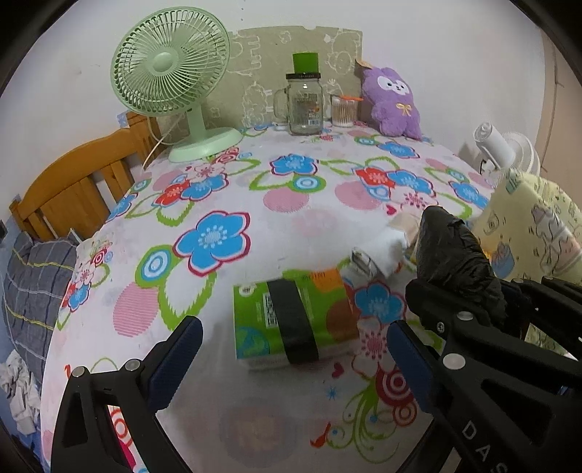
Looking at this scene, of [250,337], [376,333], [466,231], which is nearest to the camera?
[466,231]

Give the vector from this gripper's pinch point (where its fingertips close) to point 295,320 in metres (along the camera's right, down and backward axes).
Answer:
(0.002, 0.003, 0.005)

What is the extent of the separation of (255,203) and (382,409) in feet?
0.766

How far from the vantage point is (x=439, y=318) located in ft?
0.246

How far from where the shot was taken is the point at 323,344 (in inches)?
4.62

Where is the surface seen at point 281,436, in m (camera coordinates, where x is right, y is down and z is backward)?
(-0.007, 0.105, -0.097)

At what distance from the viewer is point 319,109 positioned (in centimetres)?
38.9

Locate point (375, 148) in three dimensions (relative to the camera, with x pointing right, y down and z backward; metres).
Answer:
(0.154, -0.197, -0.365)

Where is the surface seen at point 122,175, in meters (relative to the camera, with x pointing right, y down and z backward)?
(-0.505, -0.233, -0.491)

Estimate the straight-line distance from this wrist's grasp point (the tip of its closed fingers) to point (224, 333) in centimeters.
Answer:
5.5

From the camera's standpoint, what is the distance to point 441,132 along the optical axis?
1.829ft

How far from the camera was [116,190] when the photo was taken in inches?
20.29

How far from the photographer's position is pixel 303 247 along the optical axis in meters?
0.199

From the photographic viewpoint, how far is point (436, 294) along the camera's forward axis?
8.6cm

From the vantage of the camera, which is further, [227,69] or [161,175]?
[227,69]

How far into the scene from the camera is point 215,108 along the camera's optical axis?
46.0 centimetres

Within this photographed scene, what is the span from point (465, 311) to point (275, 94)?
0.591 meters

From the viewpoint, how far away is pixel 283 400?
113 millimetres

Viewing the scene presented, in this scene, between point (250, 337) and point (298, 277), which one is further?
point (298, 277)

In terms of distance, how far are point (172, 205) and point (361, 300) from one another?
0.857 ft

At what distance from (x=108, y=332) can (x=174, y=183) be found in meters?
0.257

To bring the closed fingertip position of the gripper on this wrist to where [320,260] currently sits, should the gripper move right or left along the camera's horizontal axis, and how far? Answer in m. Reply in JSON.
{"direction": "right", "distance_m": 0.023}

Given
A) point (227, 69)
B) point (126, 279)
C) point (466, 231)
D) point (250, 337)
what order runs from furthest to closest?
point (227, 69) → point (126, 279) → point (250, 337) → point (466, 231)

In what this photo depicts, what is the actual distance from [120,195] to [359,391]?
0.766m

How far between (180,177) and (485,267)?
401mm

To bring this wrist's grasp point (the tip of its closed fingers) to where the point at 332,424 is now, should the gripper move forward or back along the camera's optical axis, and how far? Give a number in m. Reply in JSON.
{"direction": "back", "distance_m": 0.029}

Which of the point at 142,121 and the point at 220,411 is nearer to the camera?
the point at 220,411
